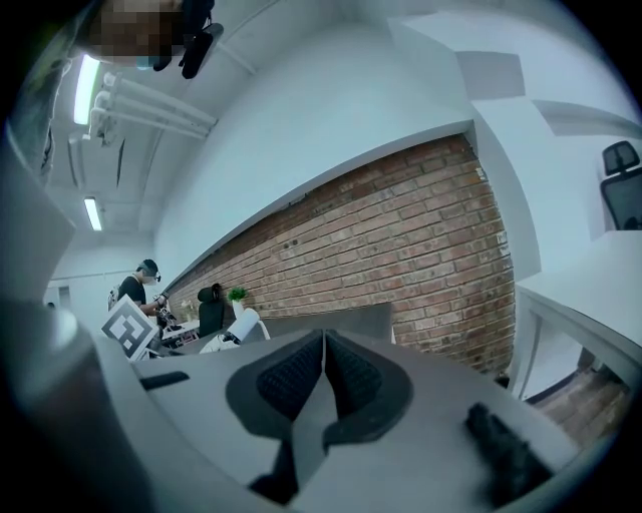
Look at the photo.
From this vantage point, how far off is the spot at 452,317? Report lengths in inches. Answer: 22.1 in
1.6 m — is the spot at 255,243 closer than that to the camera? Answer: yep
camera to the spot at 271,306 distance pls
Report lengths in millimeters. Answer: 1028 mm
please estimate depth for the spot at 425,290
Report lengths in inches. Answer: 24.3 in
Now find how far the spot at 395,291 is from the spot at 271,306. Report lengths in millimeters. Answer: 823 mm
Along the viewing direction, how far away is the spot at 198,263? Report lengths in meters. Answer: 1.429 m
